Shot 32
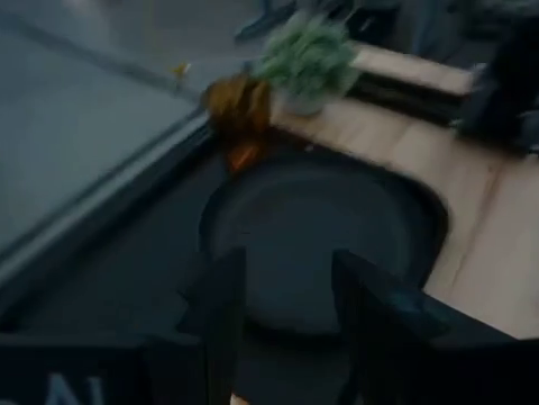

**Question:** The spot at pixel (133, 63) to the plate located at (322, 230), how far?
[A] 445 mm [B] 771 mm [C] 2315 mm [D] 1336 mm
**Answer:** C

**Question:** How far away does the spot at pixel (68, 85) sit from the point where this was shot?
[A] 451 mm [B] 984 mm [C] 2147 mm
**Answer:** C

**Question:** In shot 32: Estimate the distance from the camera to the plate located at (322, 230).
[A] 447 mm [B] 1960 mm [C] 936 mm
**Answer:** A

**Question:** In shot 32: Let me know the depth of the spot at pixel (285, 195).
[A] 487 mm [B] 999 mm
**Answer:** A

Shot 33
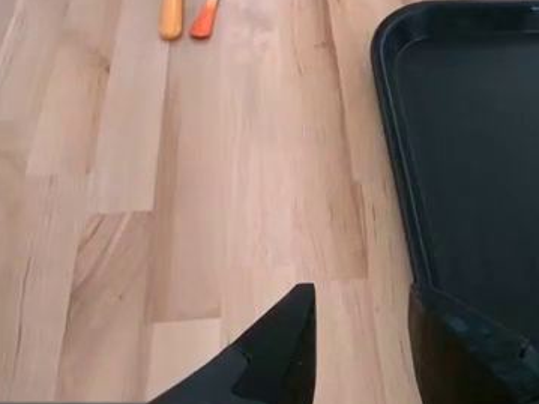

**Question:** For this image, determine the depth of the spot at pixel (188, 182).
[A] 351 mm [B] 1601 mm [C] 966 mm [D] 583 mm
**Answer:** A

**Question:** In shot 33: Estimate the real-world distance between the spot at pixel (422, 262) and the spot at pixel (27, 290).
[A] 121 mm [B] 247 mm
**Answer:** B

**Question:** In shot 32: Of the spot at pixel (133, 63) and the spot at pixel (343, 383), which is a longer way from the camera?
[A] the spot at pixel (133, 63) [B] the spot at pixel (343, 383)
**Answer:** A

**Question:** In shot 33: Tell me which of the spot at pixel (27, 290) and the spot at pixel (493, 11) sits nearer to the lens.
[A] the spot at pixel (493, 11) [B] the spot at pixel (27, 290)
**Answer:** B

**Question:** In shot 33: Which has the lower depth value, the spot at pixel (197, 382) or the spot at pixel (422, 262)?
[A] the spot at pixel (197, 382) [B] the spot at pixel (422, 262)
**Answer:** A

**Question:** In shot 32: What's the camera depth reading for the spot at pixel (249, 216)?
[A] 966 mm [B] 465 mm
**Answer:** B

